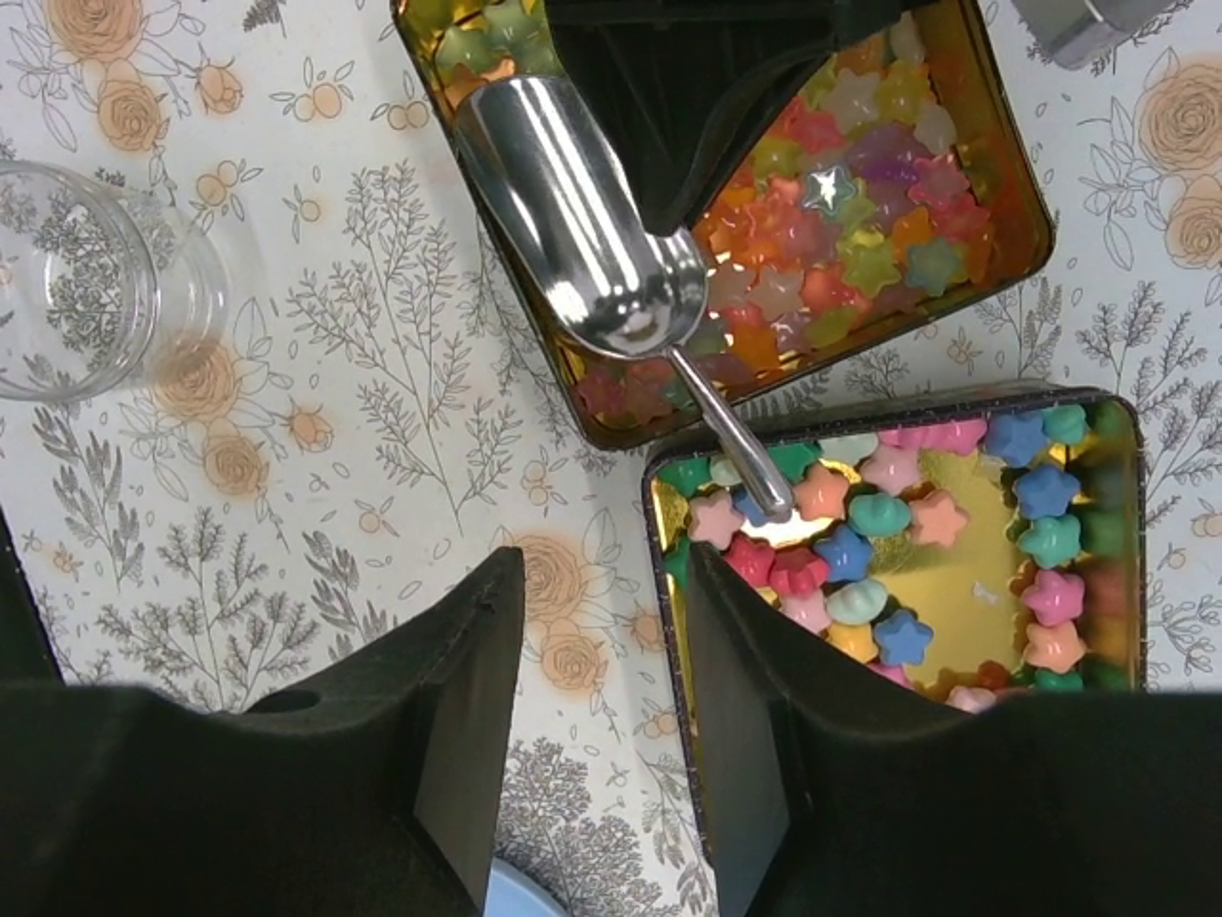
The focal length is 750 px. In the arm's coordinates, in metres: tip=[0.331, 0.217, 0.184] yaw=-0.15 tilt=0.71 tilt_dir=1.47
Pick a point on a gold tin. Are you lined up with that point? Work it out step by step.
Gold tin: at (965, 77)
Going straight down, the gripper lands at: (626, 448)
Gap right in the picture ≈ 0.115 m
Gap up in the picture ≈ 0.132 m
Picture right, in the arm's axes = (cos(yaw), sin(yaw)) = (cos(-0.15), sin(-0.15)) = (0.989, -0.149)
Picture up, in the arm's axes = (-sin(yaw), cos(yaw)) = (0.149, 0.989)
Move = gap right × picture right + gap up × picture up = 0.115 × (0.989, -0.149) + 0.132 × (0.149, 0.989) = (0.133, 0.113) m
Target = tip + move = (0.331, 0.217) + (0.133, 0.113) = (0.464, 0.330) m
Length of the move = √(0.133² + 0.113²) = 0.175 m
Lined up (within 0.02 m)? 0.175 ≥ 0.02, so no
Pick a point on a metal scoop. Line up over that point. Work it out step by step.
Metal scoop: at (625, 287)
Going straight down, the gripper lands at: (626, 448)
Gap right in the picture ≈ 0.001 m
Gap up in the picture ≈ 0.062 m
Picture right, in the arm's axes = (cos(yaw), sin(yaw)) = (cos(-0.15), sin(-0.15)) = (0.989, -0.149)
Picture up, in the arm's axes = (-sin(yaw), cos(yaw)) = (0.149, 0.989)
Move = gap right × picture right + gap up × picture up = 0.001 × (0.989, -0.149) + 0.062 × (0.149, 0.989) = (0.010, 0.061) m
Target = tip + move = (0.331, 0.217) + (0.010, 0.061) = (0.341, 0.278) m
Length of the move = √(0.010² + 0.061²) = 0.062 m
Lined up before the move (within 0.02 m)? 0.062 ≥ 0.02, so no
